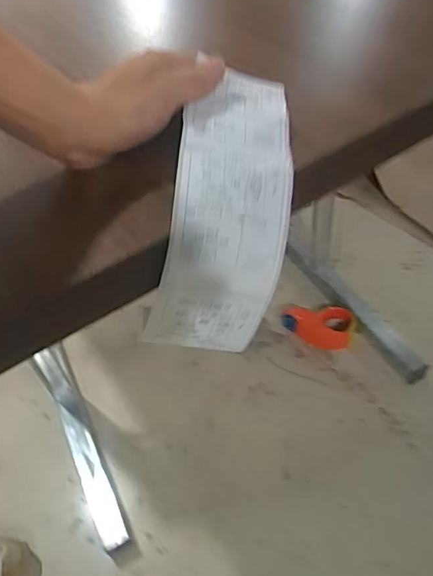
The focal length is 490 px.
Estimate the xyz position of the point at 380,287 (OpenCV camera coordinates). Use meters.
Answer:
(0.459, -0.001, 1.370)

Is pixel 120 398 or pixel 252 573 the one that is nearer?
pixel 252 573

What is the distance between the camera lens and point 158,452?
3.542 feet

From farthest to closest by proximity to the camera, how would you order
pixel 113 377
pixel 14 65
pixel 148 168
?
pixel 113 377 → pixel 148 168 → pixel 14 65

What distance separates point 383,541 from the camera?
0.907 m

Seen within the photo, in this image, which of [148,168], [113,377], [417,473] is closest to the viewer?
[148,168]

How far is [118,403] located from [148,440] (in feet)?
0.445

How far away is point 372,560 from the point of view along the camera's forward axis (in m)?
0.885

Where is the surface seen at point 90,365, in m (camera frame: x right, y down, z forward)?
(-0.326, 0.202, 1.268)

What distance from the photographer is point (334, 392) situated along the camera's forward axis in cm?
112.6

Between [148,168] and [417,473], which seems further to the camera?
[417,473]

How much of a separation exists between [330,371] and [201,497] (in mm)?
414

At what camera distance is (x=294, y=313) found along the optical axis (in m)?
1.234

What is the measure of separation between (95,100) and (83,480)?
914 millimetres

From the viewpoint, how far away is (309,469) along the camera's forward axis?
3.284 ft

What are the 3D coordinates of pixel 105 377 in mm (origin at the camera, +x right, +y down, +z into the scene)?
(-282, 228, 1241)

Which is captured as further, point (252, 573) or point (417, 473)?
point (417, 473)

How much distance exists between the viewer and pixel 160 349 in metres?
1.284

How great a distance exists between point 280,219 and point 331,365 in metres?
0.892

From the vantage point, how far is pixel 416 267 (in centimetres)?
137.6

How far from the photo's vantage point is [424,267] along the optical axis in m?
1.368

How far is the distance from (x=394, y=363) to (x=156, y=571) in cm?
68.0

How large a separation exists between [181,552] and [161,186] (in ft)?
2.709
